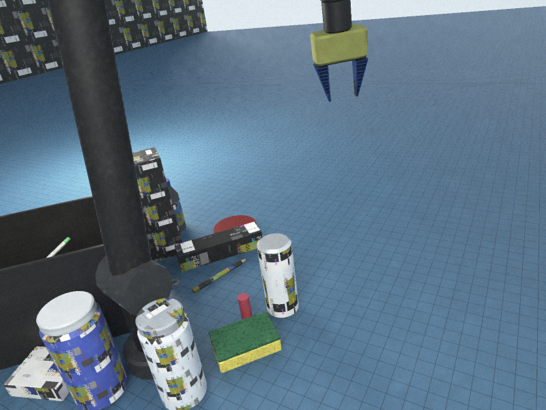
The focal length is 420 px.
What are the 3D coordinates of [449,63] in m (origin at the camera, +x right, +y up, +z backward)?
(0.921, 0.736, -2.168)

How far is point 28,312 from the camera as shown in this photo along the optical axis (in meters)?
0.62

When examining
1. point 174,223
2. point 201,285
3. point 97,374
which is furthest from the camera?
point 174,223

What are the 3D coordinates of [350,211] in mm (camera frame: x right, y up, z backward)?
(177, -15, -948)

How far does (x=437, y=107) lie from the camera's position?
1544 millimetres

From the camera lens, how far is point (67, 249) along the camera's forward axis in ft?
2.62

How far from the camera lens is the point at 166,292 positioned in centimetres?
56.3

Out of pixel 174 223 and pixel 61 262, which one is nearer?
pixel 61 262

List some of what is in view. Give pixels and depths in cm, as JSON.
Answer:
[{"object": "cylinder", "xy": [244, 305], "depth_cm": 65.1}, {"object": "box", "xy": [156, 205], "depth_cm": 81.2}, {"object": "can", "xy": [278, 275], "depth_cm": 62.7}]

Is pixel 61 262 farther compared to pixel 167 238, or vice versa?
pixel 167 238

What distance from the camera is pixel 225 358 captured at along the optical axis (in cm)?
57.9

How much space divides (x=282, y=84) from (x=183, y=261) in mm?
1603

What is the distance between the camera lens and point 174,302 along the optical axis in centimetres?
51.3

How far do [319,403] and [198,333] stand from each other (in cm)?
22.9

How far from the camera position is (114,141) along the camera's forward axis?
0.47 meters

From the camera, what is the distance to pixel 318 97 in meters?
1.88

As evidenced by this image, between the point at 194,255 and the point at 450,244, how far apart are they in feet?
1.62

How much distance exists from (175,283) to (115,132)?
39.2cm
